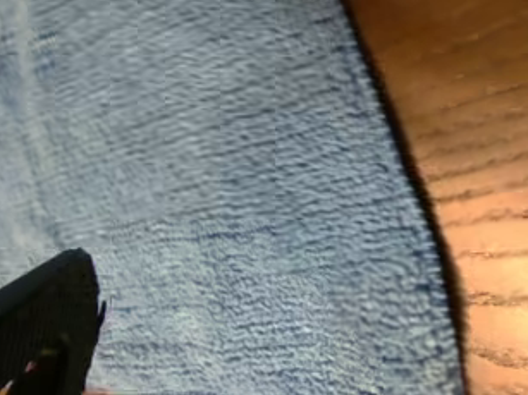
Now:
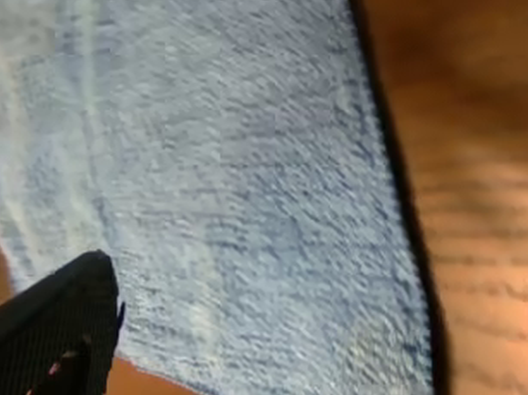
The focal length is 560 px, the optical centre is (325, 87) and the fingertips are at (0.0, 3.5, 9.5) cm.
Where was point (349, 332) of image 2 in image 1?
[359, 289]
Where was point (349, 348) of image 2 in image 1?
[360, 304]
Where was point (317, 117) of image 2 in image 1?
[307, 88]
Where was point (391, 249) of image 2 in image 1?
[395, 199]
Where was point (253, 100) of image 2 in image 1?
[234, 85]
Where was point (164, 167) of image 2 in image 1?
[132, 174]
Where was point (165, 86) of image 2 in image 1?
[128, 90]
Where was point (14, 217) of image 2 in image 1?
out of view
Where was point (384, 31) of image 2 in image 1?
out of view
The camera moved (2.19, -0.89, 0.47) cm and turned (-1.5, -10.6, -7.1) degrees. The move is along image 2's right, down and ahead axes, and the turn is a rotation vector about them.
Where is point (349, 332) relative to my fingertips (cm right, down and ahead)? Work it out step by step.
In image 1: (359, 289)
Lens distortion: small
Corrected for the turn = (359, 289) rotated by (1.5, 10.6, 7.1) degrees = (439, 286)
Shift in x = 439 − 349 = 90 px
Pixels from centre = 439 − 325 = 114 px
Depth = (focal length × move right − pixels from centre × move ahead) / shift = (560 × 2.19 − 114 × 0.47) / 90 = (1226.4 − 53.58) / 90 = 1172.82 / 90 = 13.0 cm
Right of the camera = (x − centre x) × depth / focal length = (349 − 325) × 13.0 / 560 = 0.6 cm
Down from the camera = (y − centre y) × depth / focal length = (332 − 87) × 13.0 / 560 = 5.7 cm
Offset = (right, down, depth) − fingertips = (0.6, 5.7, 13.0) − (0.0, 3.5, 9.5) = (0.6, 2.2, 3.5) cm
Is that point where the fingertips would close? no
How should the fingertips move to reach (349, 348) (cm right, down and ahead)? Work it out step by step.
In image 1: (360, 304)
Lens distortion: small
Corrected for the turn = (360, 304) rotated by (1.5, 10.6, 7.1) degrees = (438, 302)
Shift in x = 438 − 349 = 89 px
Pixels from centre = 438 − 325 = 113 px
Depth = (focal length × move right − pixels from centre × move ahead) / shift = (560 × 2.19 − 113 × 0.47) / 89 = (1226.4 − 53.11) / 89 = 1173.29 / 89 = 13.2 cm
Right of the camera = (x − centre x) × depth / focal length = (349 − 325) × 13.2 / 560 = 0.6 cm
Down from the camera = (y − centre y) × depth / focal length = (348 − 87) × 13.2 / 560 = 6.2 cm
Offset = (right, down, depth) − fingertips = (0.6, 6.2, 13.2) − (0.0, 3.5, 9.5) = (0.6, 2.7, 3.7) cm
Is that point where the fingertips would close? no
